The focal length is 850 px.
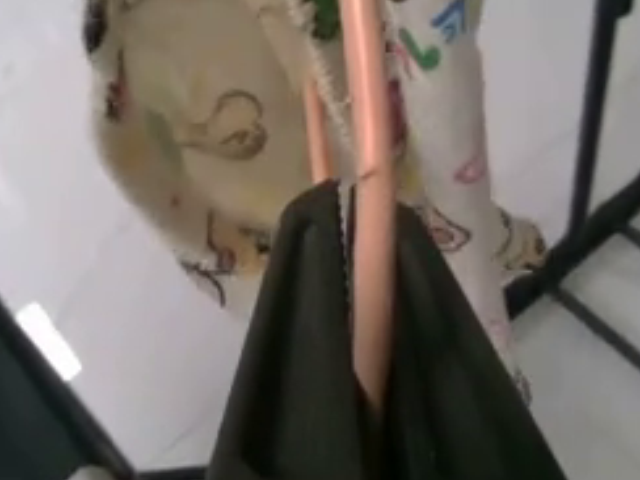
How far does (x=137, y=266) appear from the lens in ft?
4.332

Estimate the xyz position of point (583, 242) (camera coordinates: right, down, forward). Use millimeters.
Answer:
(372, 4, 1223)

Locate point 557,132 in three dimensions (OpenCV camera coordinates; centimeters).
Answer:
(37.3, -17.1, 136.2)

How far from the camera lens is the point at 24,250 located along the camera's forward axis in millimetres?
1361

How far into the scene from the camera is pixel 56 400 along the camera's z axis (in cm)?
40.8

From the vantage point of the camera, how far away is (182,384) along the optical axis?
47.44 inches

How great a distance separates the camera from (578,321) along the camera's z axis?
3.873 feet

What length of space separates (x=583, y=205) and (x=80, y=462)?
0.889 metres

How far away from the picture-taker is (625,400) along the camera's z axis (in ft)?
3.658

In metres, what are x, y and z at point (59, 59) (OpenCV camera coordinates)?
(-0.502, -0.347, 1.593)

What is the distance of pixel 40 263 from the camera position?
134.2 centimetres

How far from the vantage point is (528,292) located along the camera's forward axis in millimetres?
1198

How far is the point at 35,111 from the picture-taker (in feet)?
4.994
